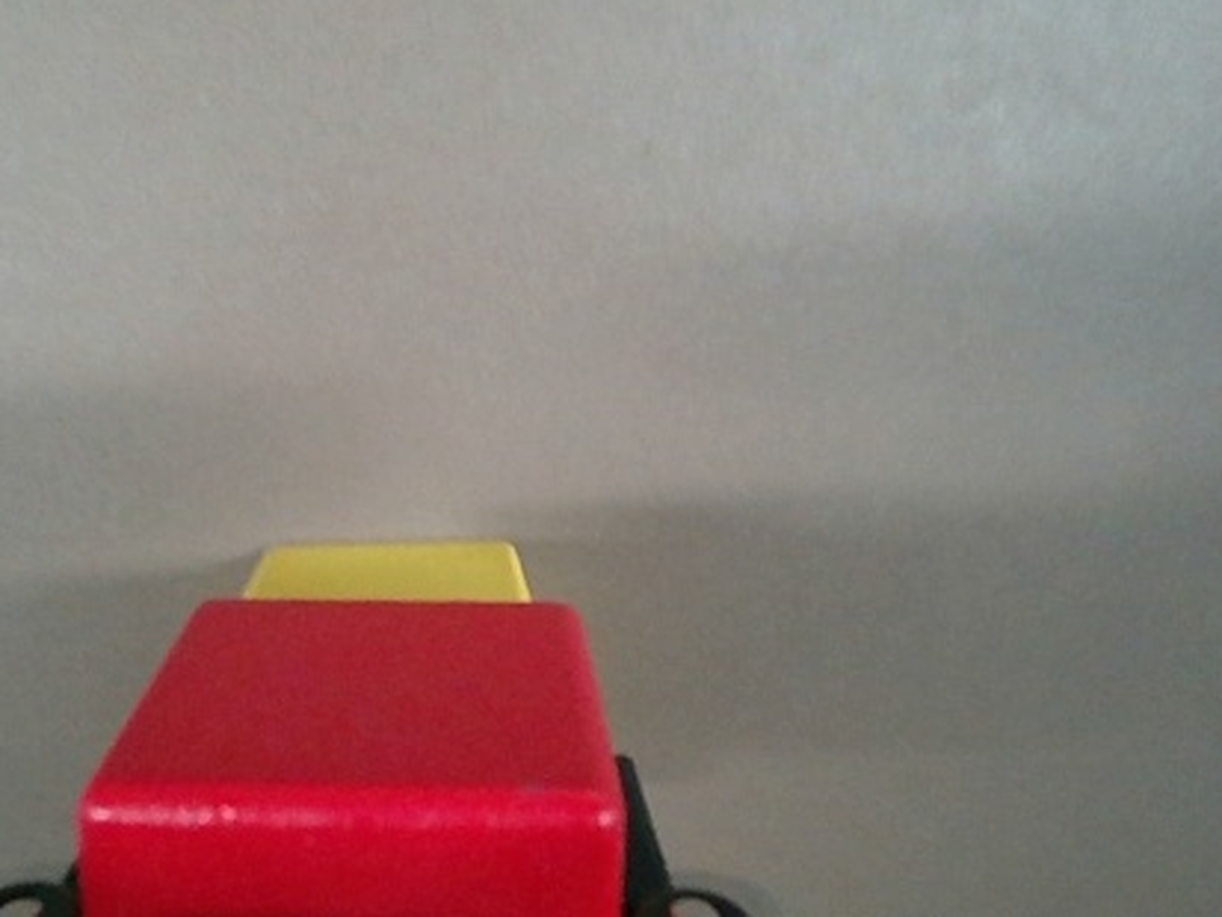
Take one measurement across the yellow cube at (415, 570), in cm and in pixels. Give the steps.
Real size ≈ 5.1 cm
Opposite edges: (252, 570), (522, 570)
Size in the image = 522 - 252 = 270 px
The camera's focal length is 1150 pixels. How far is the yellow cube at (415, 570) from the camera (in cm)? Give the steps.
Depth = focal length * real size / size in the image = 1150 * 5.1 / 270 = 21.7 cm
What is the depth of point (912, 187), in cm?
22.3
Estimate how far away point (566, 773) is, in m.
0.107
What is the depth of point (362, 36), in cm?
21.8
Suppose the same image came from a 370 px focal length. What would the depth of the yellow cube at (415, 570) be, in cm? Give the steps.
Depth = focal length * real size / size in the image = 370 * 5.1 / 270 = 7.0 cm
